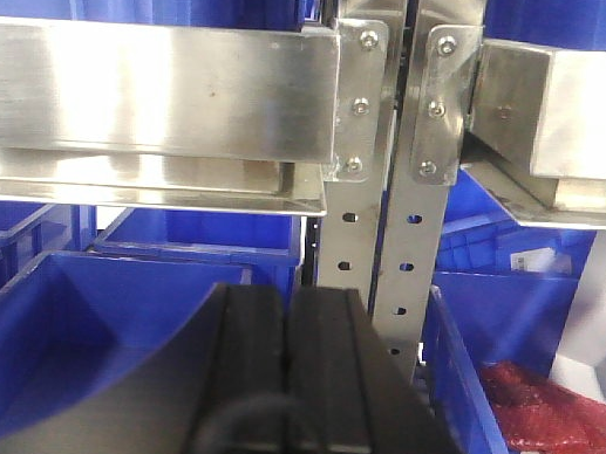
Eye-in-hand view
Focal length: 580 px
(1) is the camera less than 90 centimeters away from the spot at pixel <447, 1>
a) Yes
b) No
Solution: a
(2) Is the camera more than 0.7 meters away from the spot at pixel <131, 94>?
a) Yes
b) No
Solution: b
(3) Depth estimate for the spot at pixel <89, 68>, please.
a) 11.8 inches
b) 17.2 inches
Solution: a
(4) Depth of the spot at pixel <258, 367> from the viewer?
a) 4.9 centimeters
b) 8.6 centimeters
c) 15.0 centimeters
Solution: b
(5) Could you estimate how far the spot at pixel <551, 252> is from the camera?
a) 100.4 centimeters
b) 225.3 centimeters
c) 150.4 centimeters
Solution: a
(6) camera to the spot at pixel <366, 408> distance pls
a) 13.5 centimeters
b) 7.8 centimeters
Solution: b
